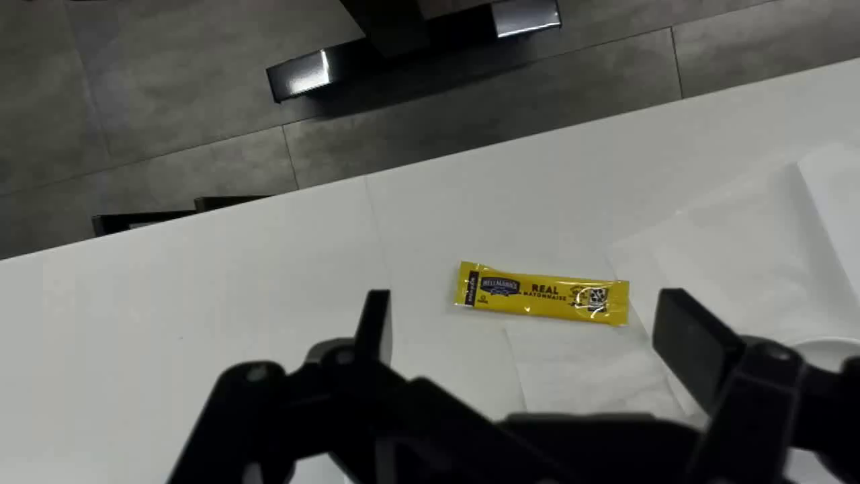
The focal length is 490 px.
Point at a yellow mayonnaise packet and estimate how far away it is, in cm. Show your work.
Location: (543, 294)
Edge pixels: (457, 284), (628, 304)
Apparent size = √((628 - 457)² + (304 - 284)²) = 172 px
Physical size ≈ 10.9 cm
Distance = focal length × physical size / apparent size = 490 × 10.9 / 172 = 31.1 cm
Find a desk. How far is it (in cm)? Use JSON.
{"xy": [201, 337], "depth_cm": 34.7}
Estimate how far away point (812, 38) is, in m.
0.886
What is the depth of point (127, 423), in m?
0.362
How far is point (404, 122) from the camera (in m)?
1.003
